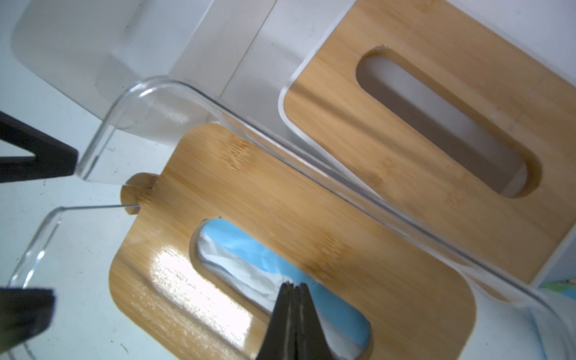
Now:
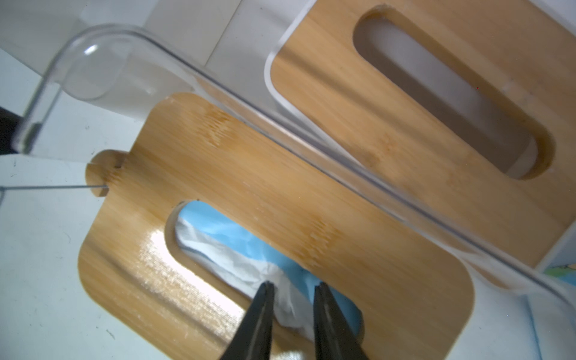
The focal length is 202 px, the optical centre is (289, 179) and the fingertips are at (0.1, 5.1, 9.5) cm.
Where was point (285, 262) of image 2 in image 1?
[298, 275]
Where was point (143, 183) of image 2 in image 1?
[171, 202]
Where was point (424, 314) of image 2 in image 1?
[428, 323]
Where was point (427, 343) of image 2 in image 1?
[433, 354]
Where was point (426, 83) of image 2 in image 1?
[424, 110]
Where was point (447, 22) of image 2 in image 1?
[438, 60]
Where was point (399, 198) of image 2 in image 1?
[401, 215]
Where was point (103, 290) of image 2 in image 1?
[131, 301]
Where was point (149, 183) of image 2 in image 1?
[177, 202]
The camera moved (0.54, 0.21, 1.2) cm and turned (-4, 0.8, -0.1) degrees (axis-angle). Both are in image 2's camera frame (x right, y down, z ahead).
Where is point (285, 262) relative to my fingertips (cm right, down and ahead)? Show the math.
Match in image 1: (298, 275)
Lens distortion: small
Corrected for the turn = (298, 275) rotated by (4, -0.8, 0.1) degrees = (295, 258)
Parallax in x = 295 - 285 = 10 px
Pixels from centre = 295 - 289 = 6 px
Depth = (focal length · move right - pixels from centre · move ahead) / parallax = (202 · 0.54 - 6 · 1.2) / 10 = (109.08 - 7.2) / 10 = 101.88 / 10 = 10.2 cm
Right of the camera ≈ -0.2 cm
Down from the camera ≈ 3.9 cm
Offset = (right, down, depth) - fingertips = (-0.2, 3.9, 10.2) - (0.1, 5.1, 9.5) = (-0.3, -1.2, 0.7) cm
If I closed now, would that point be between the fingertips? maybe
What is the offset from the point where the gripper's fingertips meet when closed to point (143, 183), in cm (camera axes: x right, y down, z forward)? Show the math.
Match in image 1: (171, 202)
Lens distortion: small
Corrected for the turn = (171, 202) rotated by (4, -0.8, 0.1) degrees = (168, 188)
Parallax in x = 168 - 143 = 25 px
Pixels from centre = 168 - 289 = -121 px
Depth = (focal length · move right - pixels from centre · move ahead) / parallax = (202 · 0.54 - (-121) · 1.2) / 25 = (109.08 - (-145.2)) / 25 = 254.28 / 25 = 10.2 cm
Right of the camera = (x - centre x) · depth / focal length = (143 - 289) · 10.2 / 202 = -7.4 cm
Down from the camera = (y - centre y) · depth / focal length = (183 - 179) · 10.2 / 202 = 0.2 cm
Offset = (right, down, depth) - fingertips = (-7.4, 0.2, 10.2) - (0.1, 5.1, 9.5) = (-7.5, -4.9, 0.7) cm
If I closed now, would that point be between the fingertips? no
